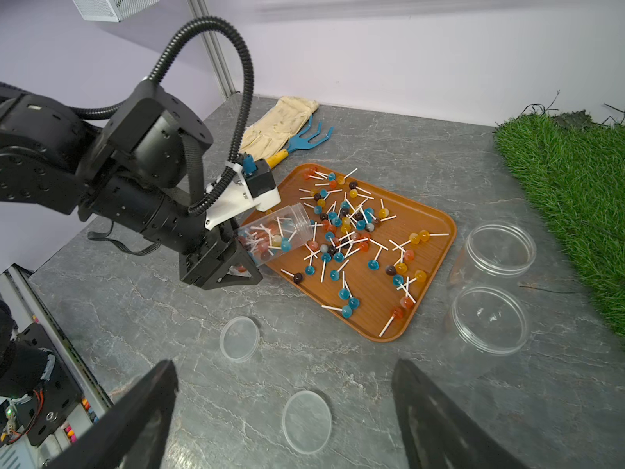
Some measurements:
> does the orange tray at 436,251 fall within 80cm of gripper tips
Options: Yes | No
Yes
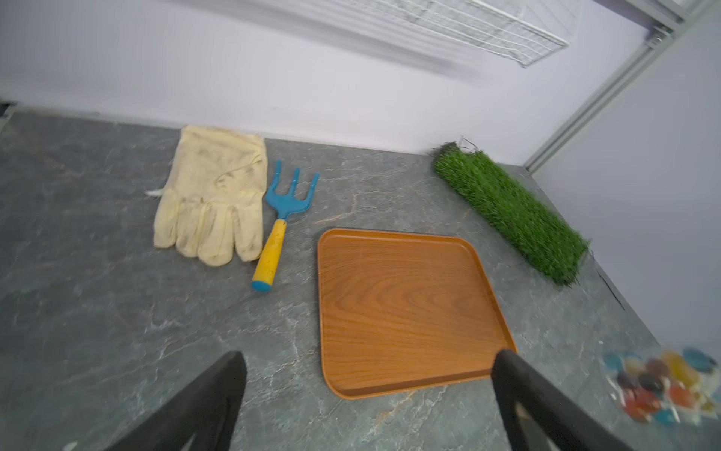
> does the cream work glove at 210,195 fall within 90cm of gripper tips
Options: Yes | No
Yes
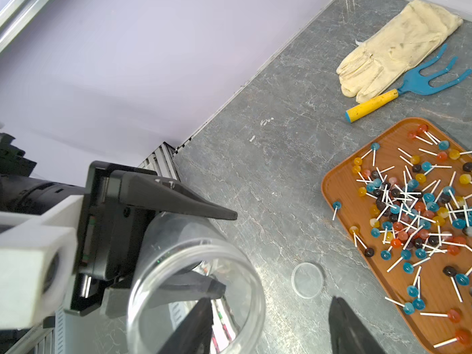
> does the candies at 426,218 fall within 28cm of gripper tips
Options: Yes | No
No
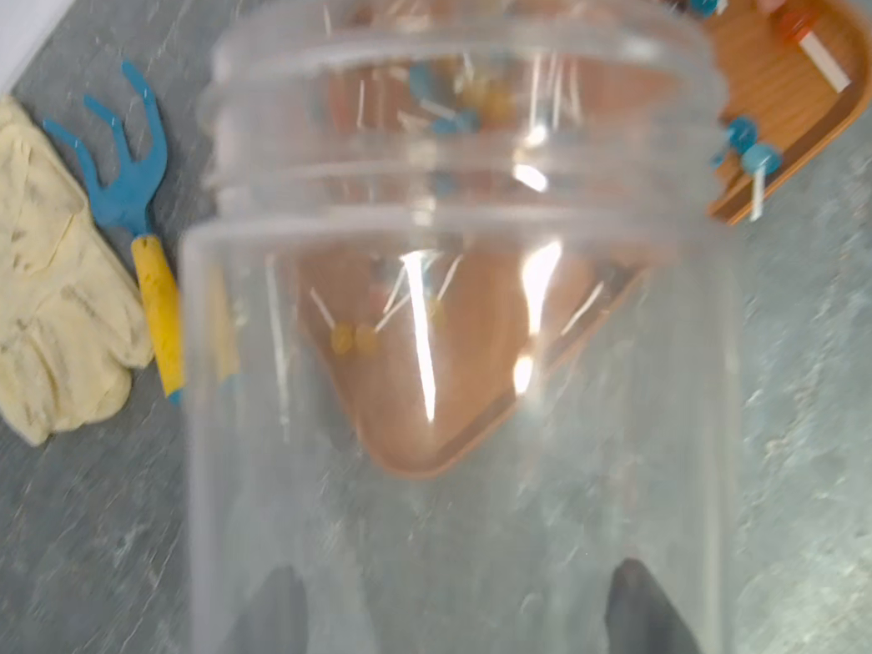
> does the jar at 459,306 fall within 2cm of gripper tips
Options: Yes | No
No
